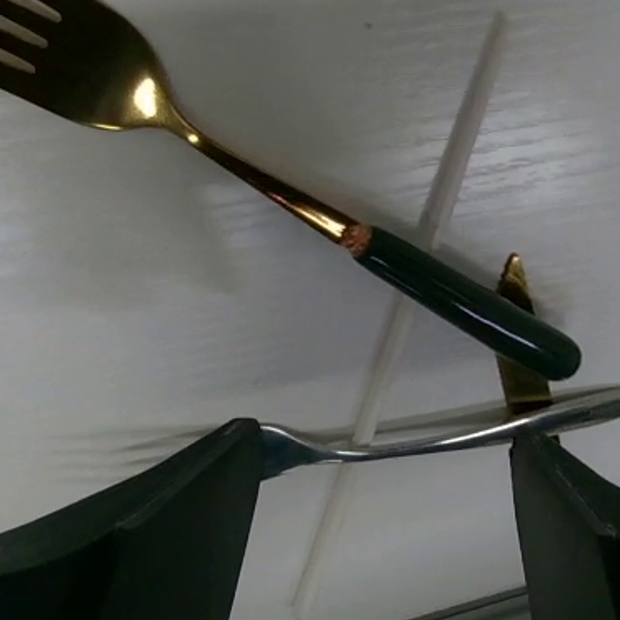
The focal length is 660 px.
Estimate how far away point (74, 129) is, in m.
0.134
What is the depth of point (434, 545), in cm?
27.6
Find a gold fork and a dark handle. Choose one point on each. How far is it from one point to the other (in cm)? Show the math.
Gold fork: pixel (95, 72), depth ≈ 12.7 cm
Dark handle: pixel (472, 307), depth ≈ 17.6 cm
Offset across the image ≈ 8.9 cm
Depth offset = 17.6 - 12.7 = 4.9 cm
Straight-line distance = √(offset across the image² + depth offset²) = √(8.9² + 4.9²) = 10.2 cm
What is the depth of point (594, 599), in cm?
8.1
